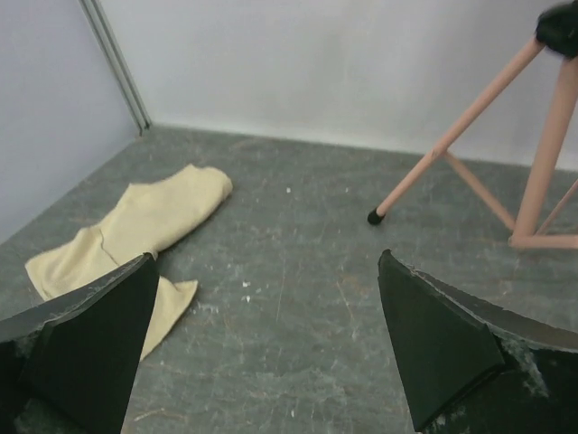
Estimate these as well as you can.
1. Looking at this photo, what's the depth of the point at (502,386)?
It's 72 mm away.
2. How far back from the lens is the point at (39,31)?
The depth is 755 mm.
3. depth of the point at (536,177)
Depth: 399 mm.
